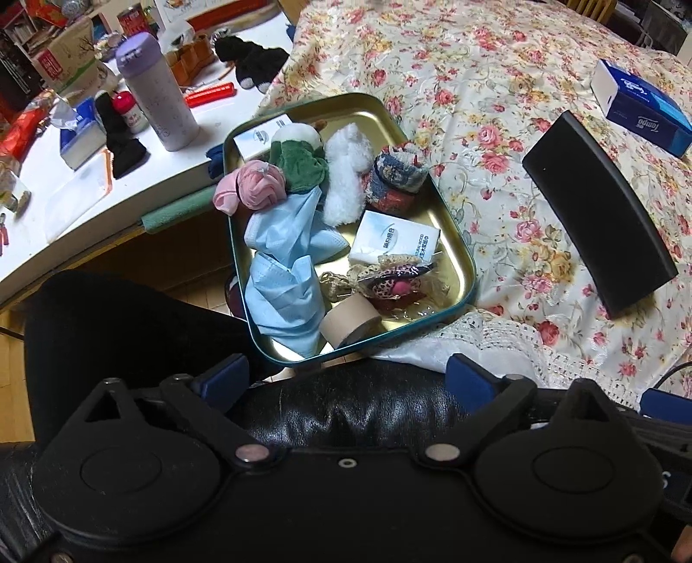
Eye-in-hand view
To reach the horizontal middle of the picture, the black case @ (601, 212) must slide left.
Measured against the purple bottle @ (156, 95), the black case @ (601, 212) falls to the right in the image.
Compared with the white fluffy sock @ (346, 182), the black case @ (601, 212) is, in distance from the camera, closer.
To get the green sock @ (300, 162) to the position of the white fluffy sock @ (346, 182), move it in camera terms 4.4 centimetres right, 1.9 centimetres down and 0.7 centimetres forward.
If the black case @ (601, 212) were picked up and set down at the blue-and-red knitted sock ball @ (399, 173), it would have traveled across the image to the left.
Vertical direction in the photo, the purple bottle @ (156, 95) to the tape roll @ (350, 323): down.
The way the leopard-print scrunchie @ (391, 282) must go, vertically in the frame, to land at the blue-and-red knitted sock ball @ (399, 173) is up.
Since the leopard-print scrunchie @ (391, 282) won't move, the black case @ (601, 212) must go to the left in the image to meet it.
